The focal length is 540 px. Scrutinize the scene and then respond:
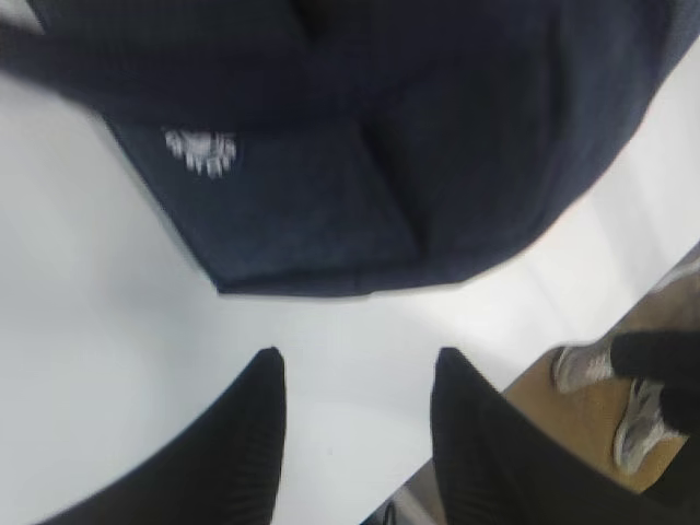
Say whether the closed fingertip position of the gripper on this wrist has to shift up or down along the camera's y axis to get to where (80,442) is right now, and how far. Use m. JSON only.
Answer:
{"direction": "down", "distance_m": 0.051}

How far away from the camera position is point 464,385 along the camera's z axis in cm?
9.8

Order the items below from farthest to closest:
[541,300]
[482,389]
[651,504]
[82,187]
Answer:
[541,300] > [82,187] > [482,389] > [651,504]

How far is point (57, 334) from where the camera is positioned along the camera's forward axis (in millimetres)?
232

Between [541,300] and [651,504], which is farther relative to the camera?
[541,300]

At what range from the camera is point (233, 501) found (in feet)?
0.239

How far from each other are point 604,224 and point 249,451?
0.418 meters

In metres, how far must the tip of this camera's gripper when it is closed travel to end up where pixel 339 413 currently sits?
0.197

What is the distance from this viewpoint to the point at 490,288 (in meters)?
0.370

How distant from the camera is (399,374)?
0.329 metres

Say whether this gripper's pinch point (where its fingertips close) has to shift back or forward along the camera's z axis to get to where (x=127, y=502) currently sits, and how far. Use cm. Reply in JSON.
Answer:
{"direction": "back", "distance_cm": 5.5}

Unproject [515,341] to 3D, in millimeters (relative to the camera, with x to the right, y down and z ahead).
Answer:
(118, 69, 384)

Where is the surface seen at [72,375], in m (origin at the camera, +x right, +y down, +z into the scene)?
(-0.120, 0.057, 0.235)

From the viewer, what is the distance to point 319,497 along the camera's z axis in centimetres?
30.0

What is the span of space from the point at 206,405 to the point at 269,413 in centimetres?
18.2

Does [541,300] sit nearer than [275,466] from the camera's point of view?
No

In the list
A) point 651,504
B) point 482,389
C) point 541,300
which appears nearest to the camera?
point 651,504

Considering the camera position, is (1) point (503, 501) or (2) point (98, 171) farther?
(2) point (98, 171)

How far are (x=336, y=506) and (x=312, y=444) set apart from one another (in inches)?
1.61

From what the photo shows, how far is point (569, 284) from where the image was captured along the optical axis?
0.415m

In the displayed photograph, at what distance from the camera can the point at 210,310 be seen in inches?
10.50

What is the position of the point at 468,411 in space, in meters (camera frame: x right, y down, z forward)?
(0.020, 0.028, 0.090)

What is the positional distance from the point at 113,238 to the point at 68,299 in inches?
1.24

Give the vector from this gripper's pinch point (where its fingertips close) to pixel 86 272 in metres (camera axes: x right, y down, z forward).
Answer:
(-0.118, -0.023, 0.117)

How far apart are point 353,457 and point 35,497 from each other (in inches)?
6.28

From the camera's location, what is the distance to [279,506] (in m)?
0.287
